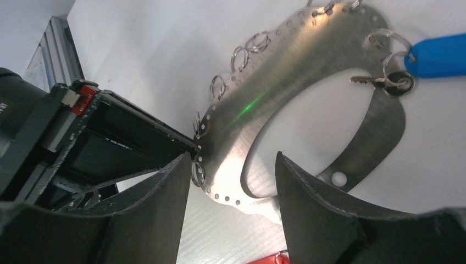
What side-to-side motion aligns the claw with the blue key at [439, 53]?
Right: 107 millimeters
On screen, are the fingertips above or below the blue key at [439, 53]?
Below
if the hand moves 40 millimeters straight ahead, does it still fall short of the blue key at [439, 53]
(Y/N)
N
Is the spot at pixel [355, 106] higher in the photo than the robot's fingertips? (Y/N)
Y
